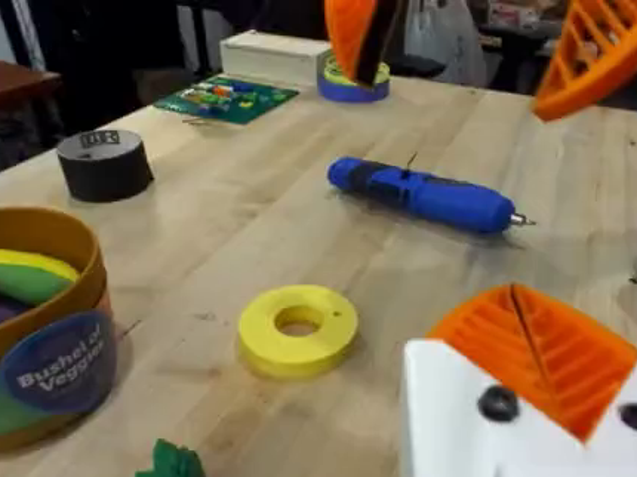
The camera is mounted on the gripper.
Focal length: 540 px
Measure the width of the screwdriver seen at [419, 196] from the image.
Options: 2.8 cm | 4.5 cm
4.5 cm

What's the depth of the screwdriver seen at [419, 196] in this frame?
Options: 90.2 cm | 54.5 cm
54.5 cm

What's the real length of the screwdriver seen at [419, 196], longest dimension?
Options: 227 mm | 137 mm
227 mm

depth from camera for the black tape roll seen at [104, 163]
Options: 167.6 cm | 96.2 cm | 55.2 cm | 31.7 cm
55.2 cm

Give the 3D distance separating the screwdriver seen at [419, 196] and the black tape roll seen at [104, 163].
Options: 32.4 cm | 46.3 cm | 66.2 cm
32.4 cm

